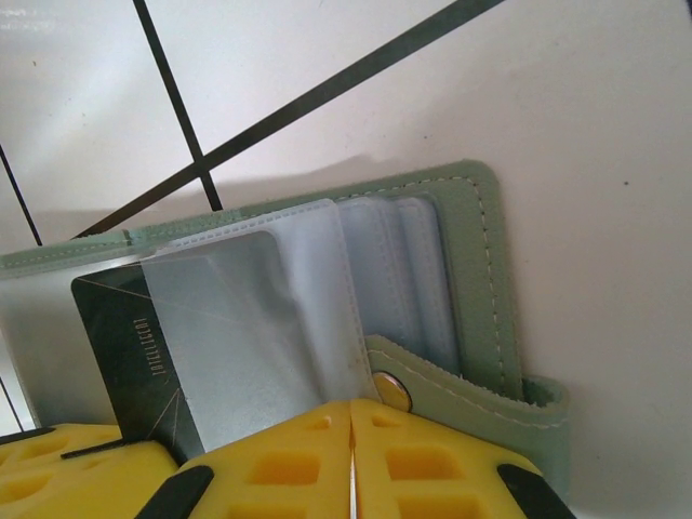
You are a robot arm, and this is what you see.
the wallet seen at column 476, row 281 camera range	0.074 m
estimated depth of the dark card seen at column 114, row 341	0.105 m
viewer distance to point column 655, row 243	0.064 m
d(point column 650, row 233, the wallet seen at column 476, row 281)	0.027 m
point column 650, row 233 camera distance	0.064 m
